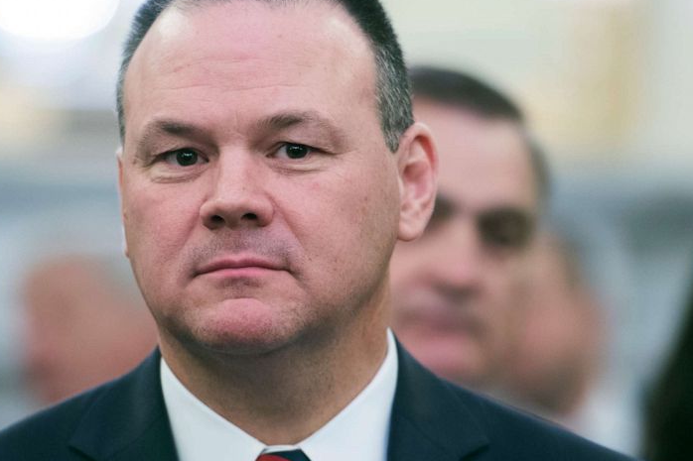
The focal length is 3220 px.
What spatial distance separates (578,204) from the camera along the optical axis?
18.6 meters

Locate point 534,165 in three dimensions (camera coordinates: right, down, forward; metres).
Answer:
(0.51, -0.18, 8.76)

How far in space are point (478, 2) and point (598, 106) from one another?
0.99 meters

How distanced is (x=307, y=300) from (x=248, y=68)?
0.42 meters

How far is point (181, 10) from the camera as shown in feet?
19.5

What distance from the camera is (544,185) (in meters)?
8.93

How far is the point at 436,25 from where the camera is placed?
763 inches

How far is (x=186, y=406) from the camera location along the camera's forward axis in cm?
589

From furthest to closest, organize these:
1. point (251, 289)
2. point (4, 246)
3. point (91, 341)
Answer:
point (4, 246)
point (91, 341)
point (251, 289)

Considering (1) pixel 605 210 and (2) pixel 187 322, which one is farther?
(1) pixel 605 210

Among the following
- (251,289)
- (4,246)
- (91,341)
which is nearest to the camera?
(251,289)

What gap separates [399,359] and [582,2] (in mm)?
13528

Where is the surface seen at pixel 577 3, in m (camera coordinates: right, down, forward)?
(1.40, -1.38, 19.65)

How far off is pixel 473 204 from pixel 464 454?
232cm

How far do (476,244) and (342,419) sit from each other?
240cm

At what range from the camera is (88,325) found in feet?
33.7

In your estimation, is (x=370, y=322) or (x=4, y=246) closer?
(x=370, y=322)

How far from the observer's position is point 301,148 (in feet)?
18.6

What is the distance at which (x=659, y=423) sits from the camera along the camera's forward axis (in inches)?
355

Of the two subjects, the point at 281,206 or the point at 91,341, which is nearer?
the point at 281,206

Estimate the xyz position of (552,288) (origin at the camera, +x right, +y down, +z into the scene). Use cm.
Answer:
(70, 20, 1090)

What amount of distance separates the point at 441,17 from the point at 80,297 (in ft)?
30.1

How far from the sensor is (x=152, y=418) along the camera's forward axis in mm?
5904
